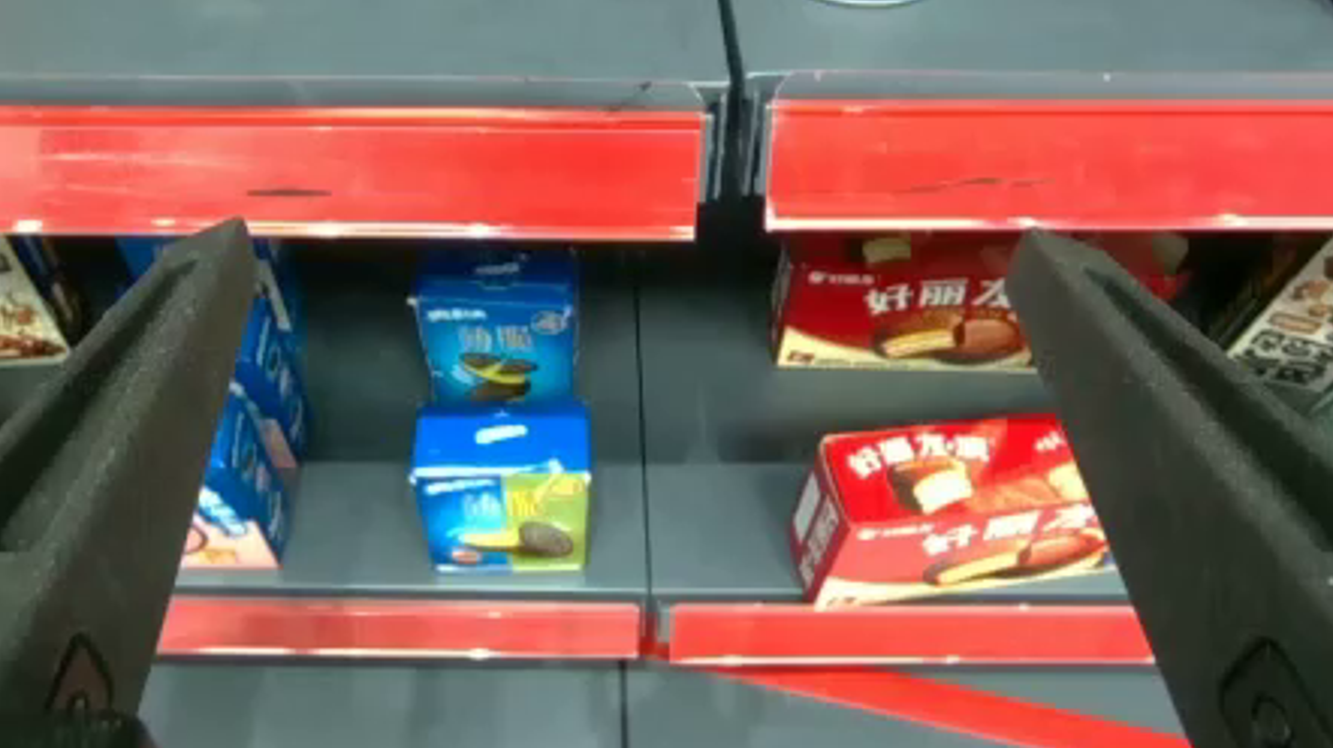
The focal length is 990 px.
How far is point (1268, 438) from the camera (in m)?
0.088
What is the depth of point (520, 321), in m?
0.577
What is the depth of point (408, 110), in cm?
31.6
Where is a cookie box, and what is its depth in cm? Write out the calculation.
Pixel: (502, 456)
Opposite edges: (414, 487), (589, 487)
Size in pixels = 589 - 414 = 175 px
Real size: about 9.6 cm
Depth = focal length * real size / size in pixels = 990 * 9.6 / 175 = 54.3 cm
